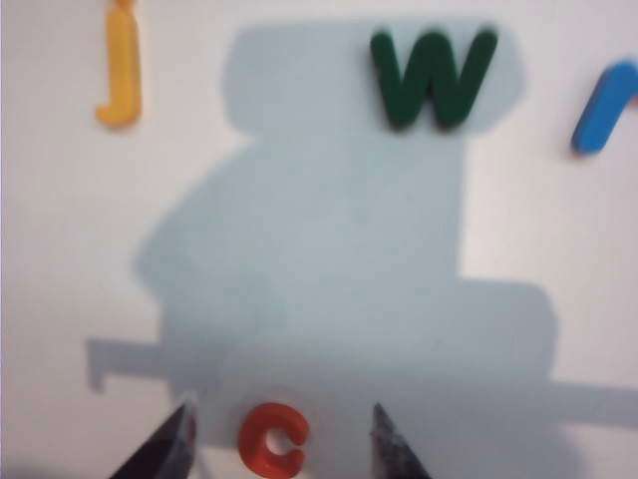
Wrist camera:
If I'm looking through this camera, how far away is the point at (396, 143)?
A) 0.039 m
B) 0.129 m
C) 0.021 m
D) 0.071 m
B
How far apart are the point at (297, 310) and the point at (396, 143) in real space, point to point?
A) 0.059 m
B) 0.101 m
A
Range to the point at (331, 58)?
A) 0.128 m
B) 0.202 m
C) 0.318 m
A
What distance separates the point at (297, 310) from the camera?
A) 0.460 m
B) 0.825 m
C) 0.256 m
D) 0.143 m
D
Where along the depth axis is the point at (157, 332), counting from the camera?
A) 0.106 m
B) 0.153 m
C) 0.073 m
B
